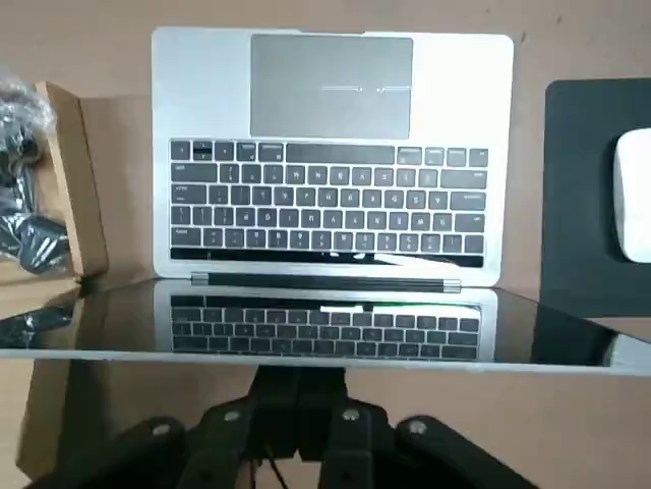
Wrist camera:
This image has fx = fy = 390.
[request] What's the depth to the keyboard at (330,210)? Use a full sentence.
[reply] The depth of the keyboard at (330,210) is 0.340 metres.
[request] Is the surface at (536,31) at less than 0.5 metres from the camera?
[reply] yes
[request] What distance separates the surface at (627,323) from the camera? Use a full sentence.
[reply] From the look of it, the surface at (627,323) is 0.351 metres from the camera.
